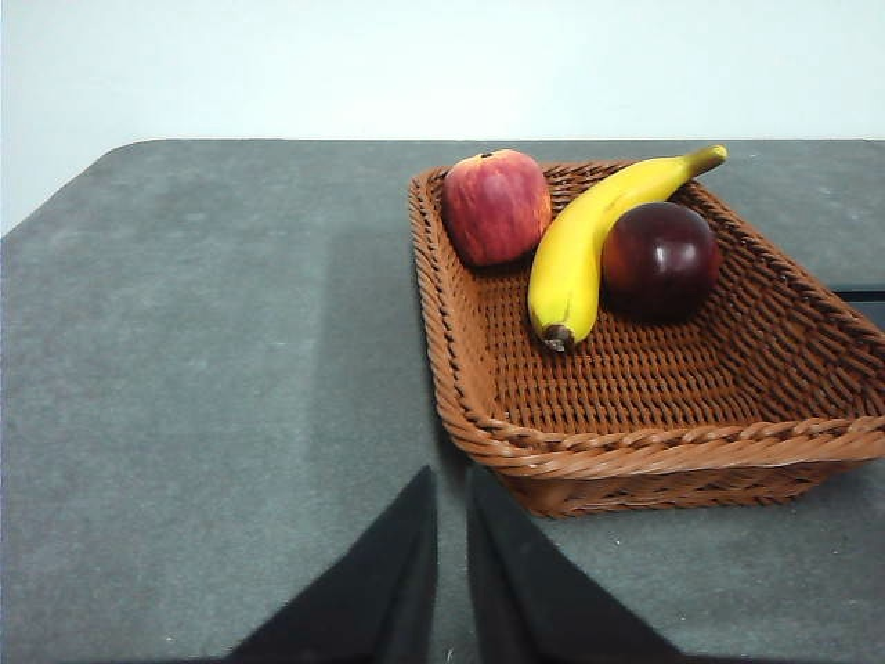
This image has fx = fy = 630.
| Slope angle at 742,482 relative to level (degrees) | 72 |
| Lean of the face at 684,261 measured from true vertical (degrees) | 32 |
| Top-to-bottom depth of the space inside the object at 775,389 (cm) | 5.4 |
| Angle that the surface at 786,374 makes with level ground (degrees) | 64 |
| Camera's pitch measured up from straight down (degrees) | 57 |
